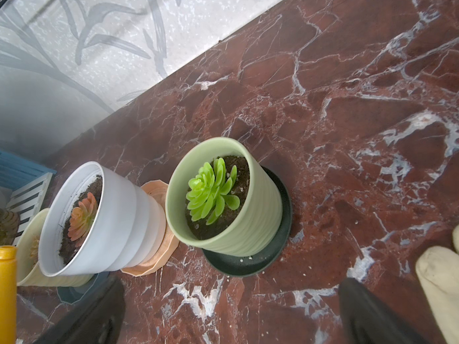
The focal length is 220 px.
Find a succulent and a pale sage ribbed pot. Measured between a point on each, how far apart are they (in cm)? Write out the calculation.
Succulent: at (207, 196), depth ≈ 22.0 cm
Pale sage ribbed pot: at (249, 233), depth ≈ 20.6 cm
Offset in the image plane ≈ 5.0 cm
Depth offset = 22.0 - 20.6 = 1.4 cm
Straight-line distance = √(offset in the image plane² + depth offset²) = √(5.0² + 1.4²) = 5.2 cm
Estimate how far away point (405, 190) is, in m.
0.216
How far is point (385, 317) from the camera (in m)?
0.071
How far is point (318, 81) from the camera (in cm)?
31.6
